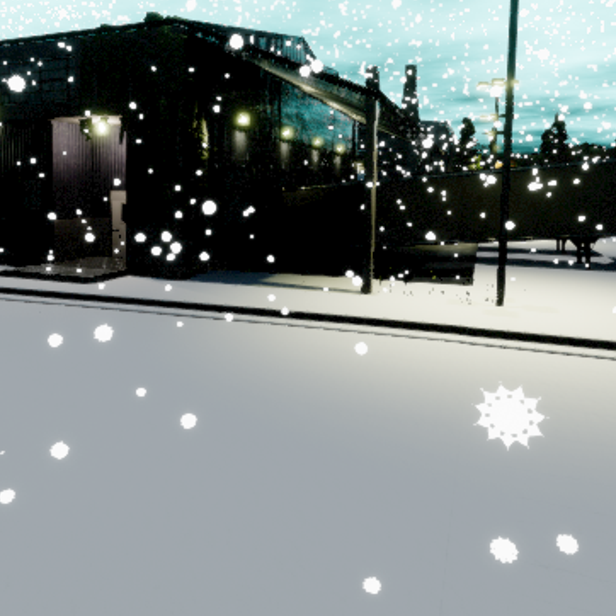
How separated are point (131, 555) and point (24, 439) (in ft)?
9.08

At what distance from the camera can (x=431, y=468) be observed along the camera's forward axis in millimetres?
6491

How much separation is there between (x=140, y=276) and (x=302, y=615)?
14351 mm

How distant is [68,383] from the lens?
28.0 feet

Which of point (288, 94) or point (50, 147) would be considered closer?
point (50, 147)

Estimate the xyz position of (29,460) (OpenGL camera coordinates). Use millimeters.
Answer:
(-3157, -1689, -6184)

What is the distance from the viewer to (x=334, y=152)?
3309 cm

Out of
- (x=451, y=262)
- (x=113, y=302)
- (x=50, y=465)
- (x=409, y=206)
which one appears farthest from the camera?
(x=451, y=262)

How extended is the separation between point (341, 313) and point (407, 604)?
8431mm

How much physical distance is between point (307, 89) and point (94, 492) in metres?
19.4

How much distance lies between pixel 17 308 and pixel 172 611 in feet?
37.5

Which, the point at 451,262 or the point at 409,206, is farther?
the point at 451,262

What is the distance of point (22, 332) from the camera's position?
11320 mm

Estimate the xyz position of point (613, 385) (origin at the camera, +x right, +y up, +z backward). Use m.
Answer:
(4.88, -1.16, -9.48)

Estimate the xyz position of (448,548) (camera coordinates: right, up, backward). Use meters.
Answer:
(1.18, -2.03, -5.14)

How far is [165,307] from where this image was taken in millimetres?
13697

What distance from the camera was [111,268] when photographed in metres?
17.4

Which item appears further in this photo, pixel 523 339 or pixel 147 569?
pixel 523 339

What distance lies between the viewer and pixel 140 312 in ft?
44.1

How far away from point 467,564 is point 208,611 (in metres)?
2.15

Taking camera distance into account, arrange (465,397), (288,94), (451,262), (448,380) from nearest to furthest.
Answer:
(465,397) → (448,380) → (288,94) → (451,262)

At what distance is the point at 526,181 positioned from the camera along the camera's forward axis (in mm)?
20876

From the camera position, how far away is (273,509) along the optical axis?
5539 mm
